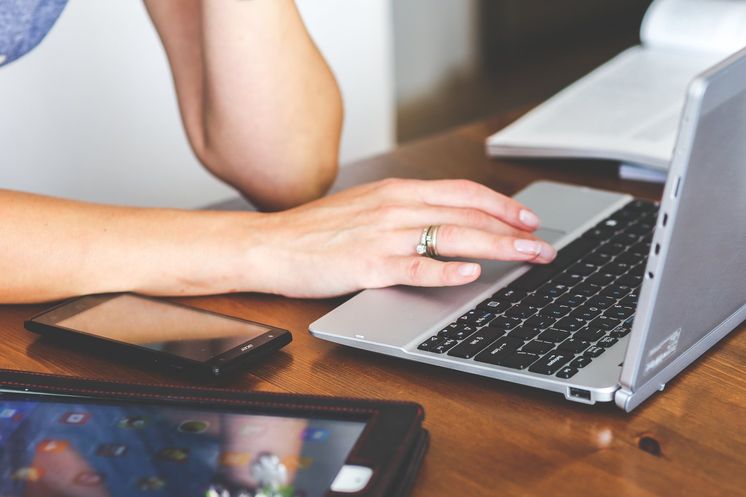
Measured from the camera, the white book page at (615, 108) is 988 millimeters away.
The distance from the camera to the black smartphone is 670 millimeters.
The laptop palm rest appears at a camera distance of 697 millimeters.
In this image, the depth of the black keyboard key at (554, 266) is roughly 736 millimeters.
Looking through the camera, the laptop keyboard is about 687 millimeters away.
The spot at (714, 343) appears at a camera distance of 666 millimeters.
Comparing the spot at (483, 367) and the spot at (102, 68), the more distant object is the spot at (102, 68).
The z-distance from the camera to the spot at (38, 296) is 712 millimeters.
